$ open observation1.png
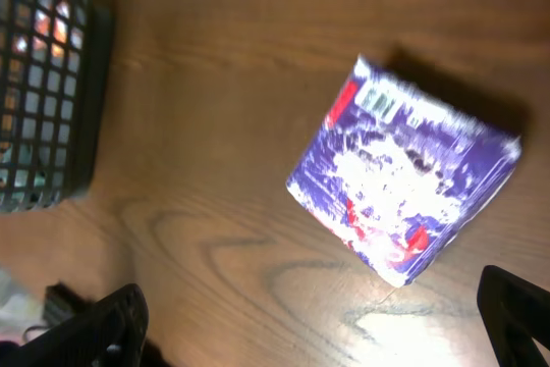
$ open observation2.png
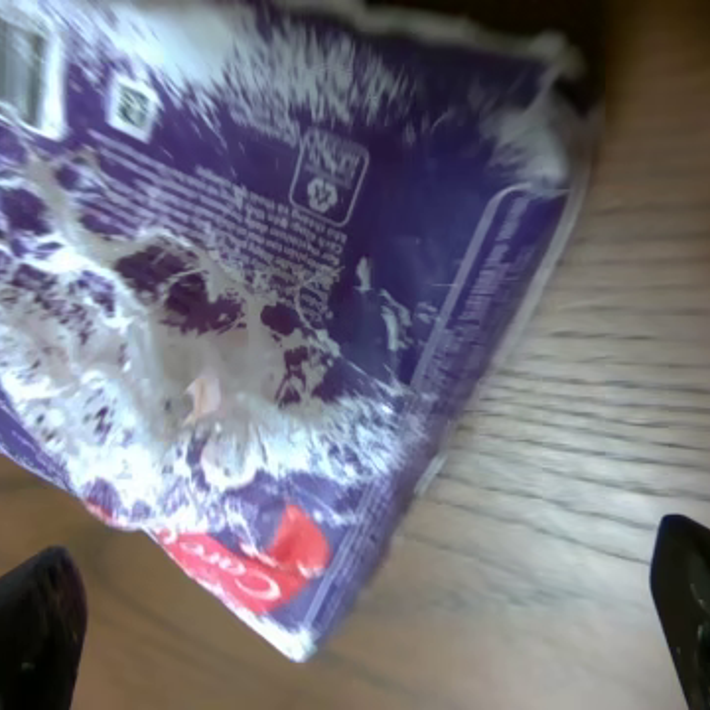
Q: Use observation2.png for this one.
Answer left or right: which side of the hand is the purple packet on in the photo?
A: left
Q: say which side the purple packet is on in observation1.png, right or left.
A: right
